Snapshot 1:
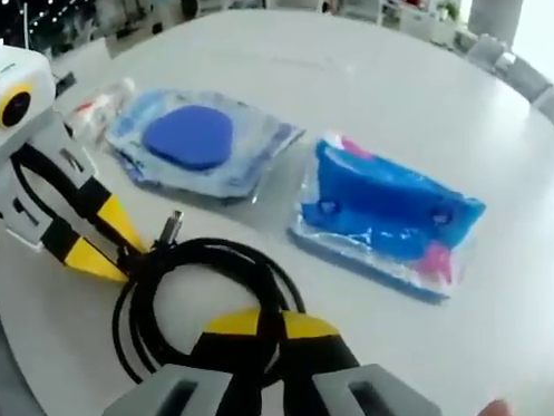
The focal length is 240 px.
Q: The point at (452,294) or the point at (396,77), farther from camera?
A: the point at (396,77)
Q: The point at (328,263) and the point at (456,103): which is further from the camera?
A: the point at (456,103)
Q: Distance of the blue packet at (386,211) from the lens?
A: roughly 0.156 meters
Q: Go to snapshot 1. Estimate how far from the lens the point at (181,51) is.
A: roughly 0.440 meters
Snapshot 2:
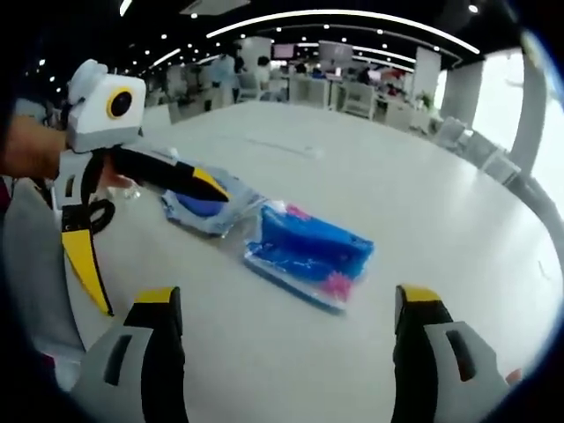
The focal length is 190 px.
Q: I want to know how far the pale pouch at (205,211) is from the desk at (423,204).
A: roughly 0.398 meters
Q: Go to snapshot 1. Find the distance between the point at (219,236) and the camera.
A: roughly 0.167 meters
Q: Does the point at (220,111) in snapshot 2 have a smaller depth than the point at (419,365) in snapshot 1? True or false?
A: false
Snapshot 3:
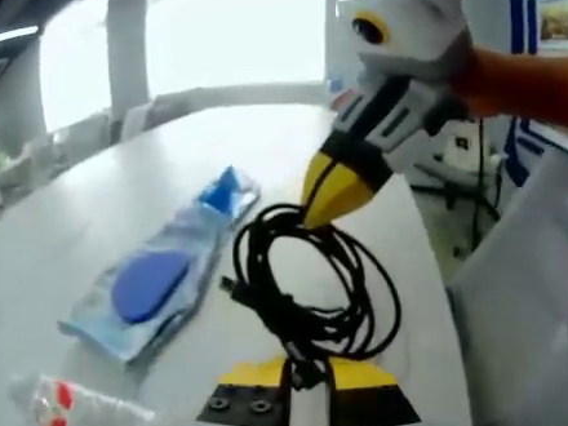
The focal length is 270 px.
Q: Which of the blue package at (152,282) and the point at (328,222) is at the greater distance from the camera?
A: the blue package at (152,282)
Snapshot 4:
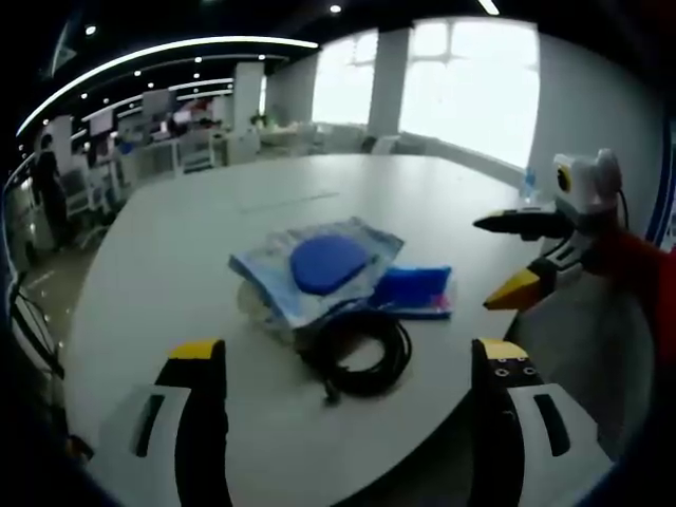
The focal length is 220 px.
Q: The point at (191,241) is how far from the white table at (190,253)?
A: roughly 0.051 meters
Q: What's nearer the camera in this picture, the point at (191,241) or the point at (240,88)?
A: the point at (191,241)
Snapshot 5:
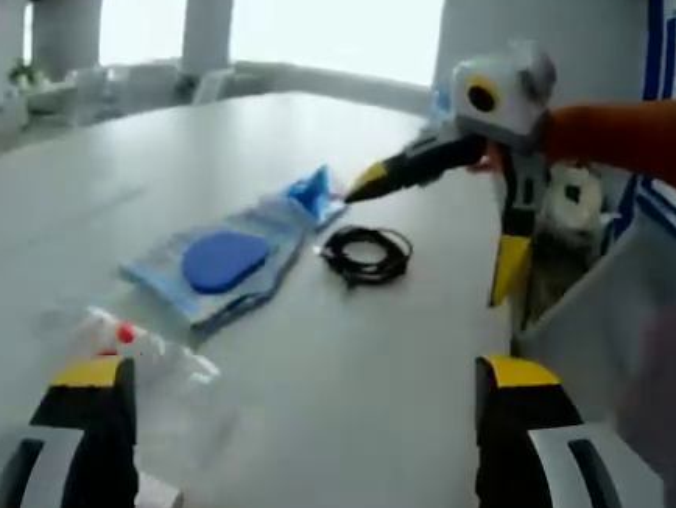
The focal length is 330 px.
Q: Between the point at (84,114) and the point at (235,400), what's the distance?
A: roughly 2.670 meters
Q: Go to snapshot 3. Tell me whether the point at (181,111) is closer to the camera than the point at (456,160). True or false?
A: false
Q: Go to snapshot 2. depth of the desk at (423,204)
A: roughly 0.304 meters
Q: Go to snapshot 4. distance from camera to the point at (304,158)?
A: roughly 1.156 meters
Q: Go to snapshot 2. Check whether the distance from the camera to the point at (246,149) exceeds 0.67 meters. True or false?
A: false
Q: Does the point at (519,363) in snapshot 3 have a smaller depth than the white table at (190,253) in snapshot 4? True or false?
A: true
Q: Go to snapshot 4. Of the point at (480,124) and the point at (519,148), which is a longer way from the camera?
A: the point at (480,124)
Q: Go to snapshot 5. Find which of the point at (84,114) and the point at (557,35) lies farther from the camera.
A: the point at (84,114)
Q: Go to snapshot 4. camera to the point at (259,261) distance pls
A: roughly 0.229 meters
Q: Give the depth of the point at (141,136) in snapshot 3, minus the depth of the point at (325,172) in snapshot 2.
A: 0.850 meters
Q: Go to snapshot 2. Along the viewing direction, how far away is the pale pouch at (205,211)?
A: roughly 0.259 meters
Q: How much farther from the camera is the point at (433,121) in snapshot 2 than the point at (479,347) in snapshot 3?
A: 1.864 meters
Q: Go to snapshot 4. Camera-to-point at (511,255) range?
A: roughly 0.462 meters
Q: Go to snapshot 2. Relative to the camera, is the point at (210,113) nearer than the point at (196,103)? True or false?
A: true
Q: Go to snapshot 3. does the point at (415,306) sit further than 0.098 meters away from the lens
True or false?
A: true
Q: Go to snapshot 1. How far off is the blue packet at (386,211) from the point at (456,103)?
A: roughly 0.333 meters
